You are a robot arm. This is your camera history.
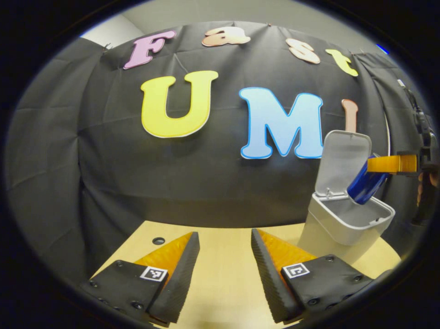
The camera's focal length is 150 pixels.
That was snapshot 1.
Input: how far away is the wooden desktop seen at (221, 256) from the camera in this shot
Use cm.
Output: 45.0 cm, roughly.
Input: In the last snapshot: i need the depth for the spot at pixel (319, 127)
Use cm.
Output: Somewhere near 49.6 cm.
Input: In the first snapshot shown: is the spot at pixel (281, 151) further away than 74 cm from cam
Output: no
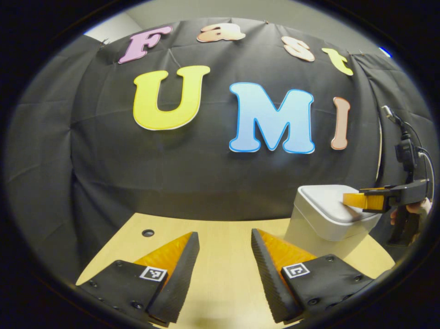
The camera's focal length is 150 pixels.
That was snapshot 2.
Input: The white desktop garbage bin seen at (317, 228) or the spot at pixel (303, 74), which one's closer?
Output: The white desktop garbage bin seen at (317, 228).
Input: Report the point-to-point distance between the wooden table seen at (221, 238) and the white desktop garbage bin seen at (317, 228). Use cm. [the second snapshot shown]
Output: Around 40.7 cm.
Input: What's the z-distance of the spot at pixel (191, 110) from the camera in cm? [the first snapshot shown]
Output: About 52.9 cm from the camera.
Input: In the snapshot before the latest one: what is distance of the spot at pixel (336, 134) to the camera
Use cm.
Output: I'd estimate 31.1 cm.
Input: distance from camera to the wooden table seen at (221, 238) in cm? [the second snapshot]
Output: 53.3 cm or so.
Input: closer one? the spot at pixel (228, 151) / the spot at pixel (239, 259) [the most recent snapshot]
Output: The spot at pixel (239, 259), I think.
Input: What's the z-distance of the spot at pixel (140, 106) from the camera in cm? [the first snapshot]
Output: Its depth is about 54.6 cm.
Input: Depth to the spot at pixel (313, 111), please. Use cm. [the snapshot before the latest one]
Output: The depth is 49.0 cm.
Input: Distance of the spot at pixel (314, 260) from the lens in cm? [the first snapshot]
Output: I'd say 6.0 cm.
